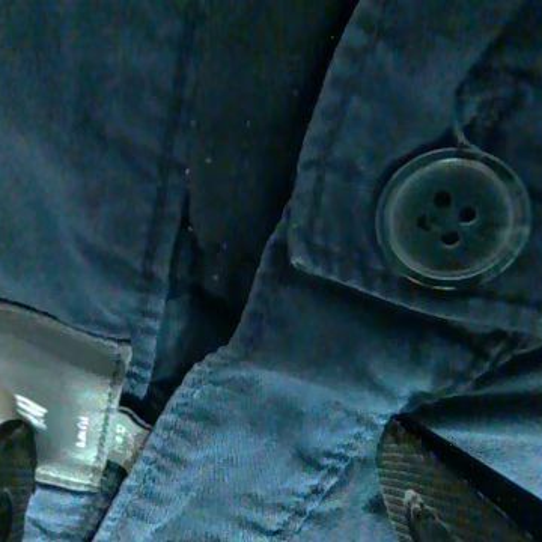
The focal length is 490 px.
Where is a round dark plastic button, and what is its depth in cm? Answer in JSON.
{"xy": [453, 219], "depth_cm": 6.9}
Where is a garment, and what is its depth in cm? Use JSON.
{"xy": [155, 145], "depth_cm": 7.0}
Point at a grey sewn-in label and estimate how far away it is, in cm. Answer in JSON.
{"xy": [39, 374], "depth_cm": 8.7}
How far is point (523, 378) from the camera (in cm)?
8.4
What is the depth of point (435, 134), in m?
0.065
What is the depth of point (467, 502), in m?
0.069
